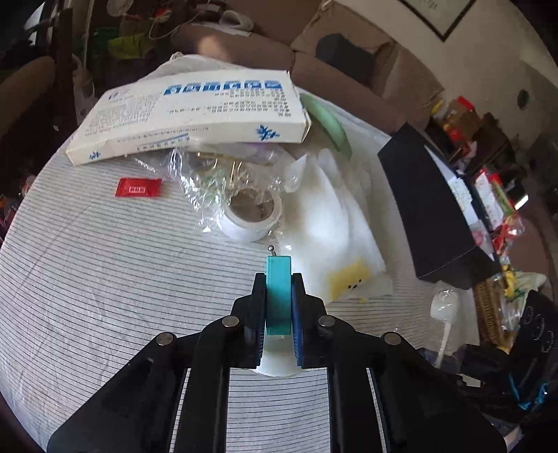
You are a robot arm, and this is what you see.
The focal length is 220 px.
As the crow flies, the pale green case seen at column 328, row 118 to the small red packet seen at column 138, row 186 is 23 centimetres.
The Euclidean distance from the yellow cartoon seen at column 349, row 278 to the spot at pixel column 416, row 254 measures 19 centimetres.
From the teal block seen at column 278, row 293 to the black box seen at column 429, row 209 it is 33 centimetres.
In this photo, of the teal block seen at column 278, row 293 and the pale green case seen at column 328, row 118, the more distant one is the pale green case.
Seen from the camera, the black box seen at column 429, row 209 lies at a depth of 30 centimetres.
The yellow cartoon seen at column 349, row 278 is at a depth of 20 centimetres.
